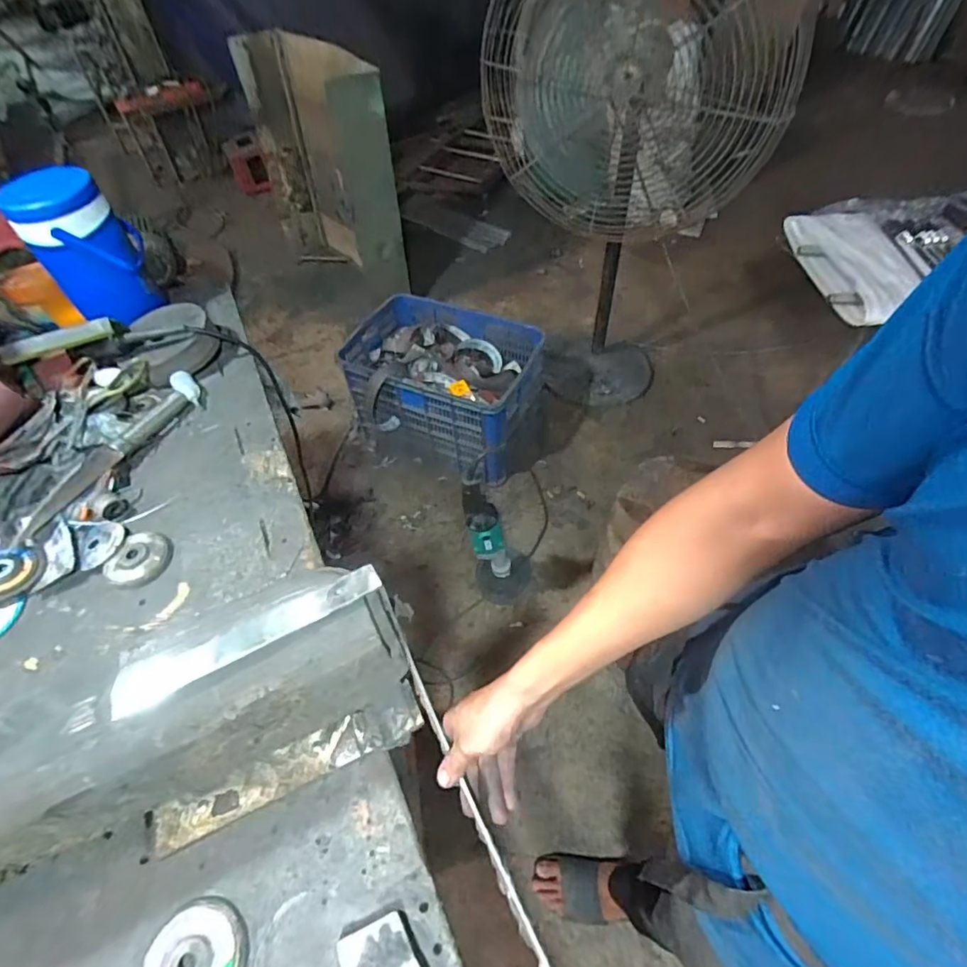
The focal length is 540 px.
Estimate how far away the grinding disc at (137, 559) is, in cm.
70.5
